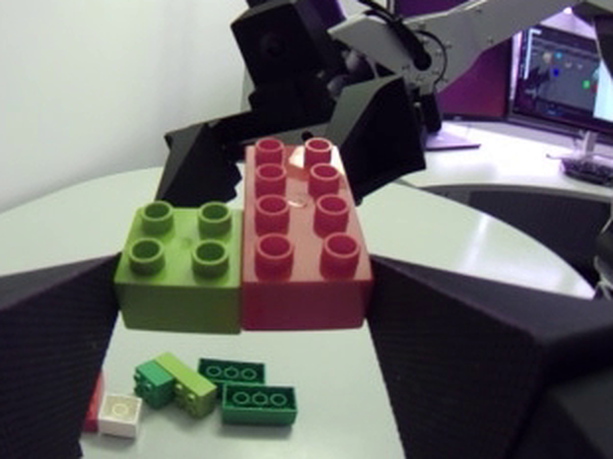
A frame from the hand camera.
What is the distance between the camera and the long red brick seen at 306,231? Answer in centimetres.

around 12.7 cm

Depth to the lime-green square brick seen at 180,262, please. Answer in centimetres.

around 11.6 cm

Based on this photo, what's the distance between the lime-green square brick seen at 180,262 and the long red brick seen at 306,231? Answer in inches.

around 1.4 in

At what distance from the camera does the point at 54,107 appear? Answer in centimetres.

around 69.8 cm

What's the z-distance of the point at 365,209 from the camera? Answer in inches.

around 34.4 in

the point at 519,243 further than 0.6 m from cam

yes

